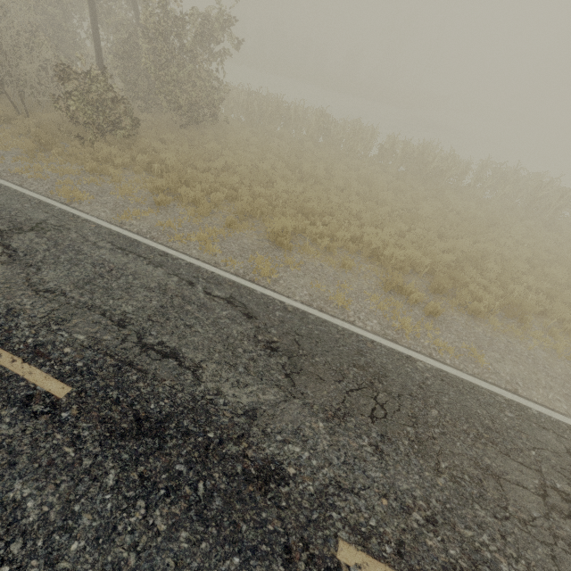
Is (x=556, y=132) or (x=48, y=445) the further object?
(x=556, y=132)

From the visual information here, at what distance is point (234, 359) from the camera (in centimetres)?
498

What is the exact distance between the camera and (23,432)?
11.9 feet

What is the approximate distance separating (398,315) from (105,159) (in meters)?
11.1

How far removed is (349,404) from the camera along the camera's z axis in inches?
187

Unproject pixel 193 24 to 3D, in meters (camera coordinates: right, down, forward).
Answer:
(-3.69, -10.43, 11.41)

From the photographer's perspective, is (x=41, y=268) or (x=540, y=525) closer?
(x=540, y=525)

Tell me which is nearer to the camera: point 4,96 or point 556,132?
point 4,96

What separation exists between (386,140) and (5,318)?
19.2 m

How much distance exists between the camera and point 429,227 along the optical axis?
1103 cm

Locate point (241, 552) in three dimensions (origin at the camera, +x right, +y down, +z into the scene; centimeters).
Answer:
(-49, 296, 316)

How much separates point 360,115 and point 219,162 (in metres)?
24.5

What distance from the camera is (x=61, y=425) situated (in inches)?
148

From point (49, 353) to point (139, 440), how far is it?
210 cm

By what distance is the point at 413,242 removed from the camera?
32.7 ft

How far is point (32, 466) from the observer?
3.40 m

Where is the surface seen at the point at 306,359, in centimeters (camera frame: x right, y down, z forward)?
(39, 138, 528)

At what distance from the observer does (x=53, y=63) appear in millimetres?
11977

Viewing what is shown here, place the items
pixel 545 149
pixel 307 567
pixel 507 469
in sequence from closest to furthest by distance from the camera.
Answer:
pixel 307 567 → pixel 507 469 → pixel 545 149

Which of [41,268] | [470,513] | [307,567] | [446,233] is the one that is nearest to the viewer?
[307,567]

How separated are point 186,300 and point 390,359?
14.0ft

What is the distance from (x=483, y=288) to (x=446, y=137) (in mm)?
27915

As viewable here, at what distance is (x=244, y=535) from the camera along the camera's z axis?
327 cm
